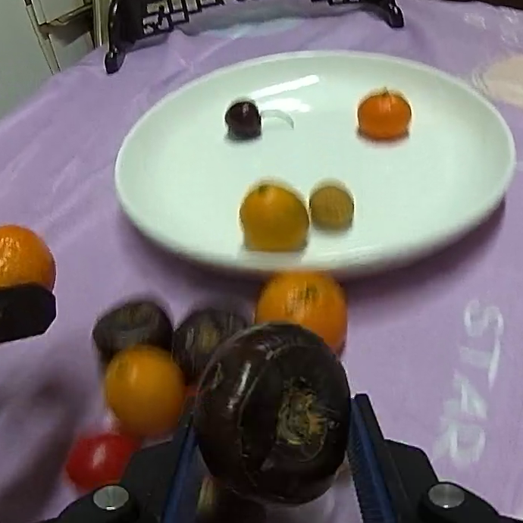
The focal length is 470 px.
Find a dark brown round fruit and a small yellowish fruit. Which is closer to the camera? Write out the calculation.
Dark brown round fruit: pixel (277, 412), depth: about 10.2 cm
Small yellowish fruit: pixel (332, 205), depth: about 24.3 cm
Comparison: 10.2 < 24.3
Closer to the camera: dark brown round fruit
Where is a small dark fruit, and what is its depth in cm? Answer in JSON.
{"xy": [244, 119], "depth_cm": 31.5}
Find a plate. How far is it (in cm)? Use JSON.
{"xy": [174, 205], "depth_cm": 28.5}
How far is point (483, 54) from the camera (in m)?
0.431
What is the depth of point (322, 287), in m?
0.192
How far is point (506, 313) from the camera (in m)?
0.211
